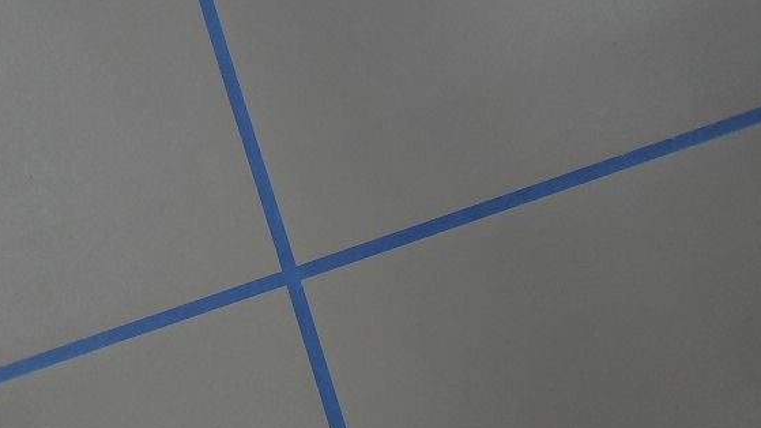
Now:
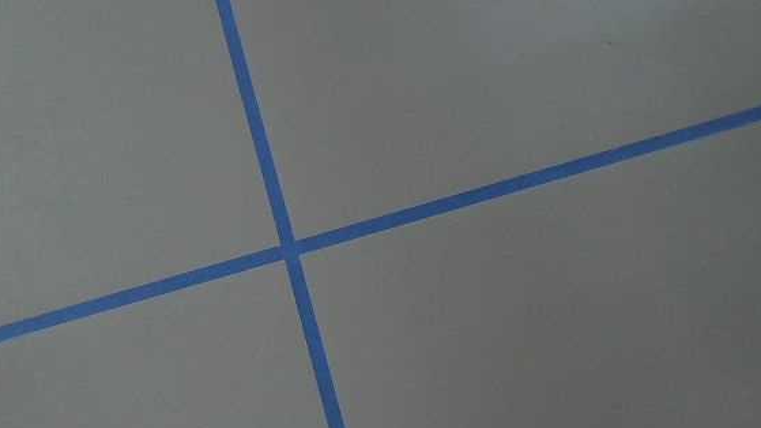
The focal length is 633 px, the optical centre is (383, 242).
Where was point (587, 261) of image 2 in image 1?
[599, 273]
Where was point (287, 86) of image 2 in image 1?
[282, 107]
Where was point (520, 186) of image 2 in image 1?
[526, 198]
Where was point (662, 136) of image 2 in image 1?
[673, 139]
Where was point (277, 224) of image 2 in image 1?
[277, 249]
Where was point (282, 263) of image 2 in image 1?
[284, 289]
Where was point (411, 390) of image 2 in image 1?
[422, 415]
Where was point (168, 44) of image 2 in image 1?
[159, 70]
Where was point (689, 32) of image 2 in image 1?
[697, 27]
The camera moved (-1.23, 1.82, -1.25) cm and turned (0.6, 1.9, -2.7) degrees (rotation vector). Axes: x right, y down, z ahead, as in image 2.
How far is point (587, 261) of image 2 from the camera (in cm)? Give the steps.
In image 1: (599, 273)
Lens distortion: small
Corrected for the turn = (599, 273) rotated by (-0.6, -1.9, 2.7) degrees = (574, 289)
Parallax in y = 289 - 261 = 28 px
Pixels from centre = 289 - 242 = 47 px
Depth = (focal length * move down - pixels from centre * move ahead) / parallax = (633 * 1.82 - 47 * (-1.25)) / 28 = (1152.06 - (-58.75)) / 28 = 1210.81 / 28 = 43.2 cm
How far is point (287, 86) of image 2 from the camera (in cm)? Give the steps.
In image 1: (282, 107)
Lens distortion: small
Corrected for the turn = (282, 107) rotated by (-0.6, -1.9, 2.7) degrees = (267, 108)
Parallax in y = 108 - 86 = 22 px
Pixels from centre = 108 - 242 = -134 px
Depth = (focal length * move down - pixels from centre * move ahead) / parallax = (633 * 1.82 - (-134) * (-1.25)) / 22 = (1152.06 - 167.5) / 22 = 984.56 / 22 = 44.8 cm
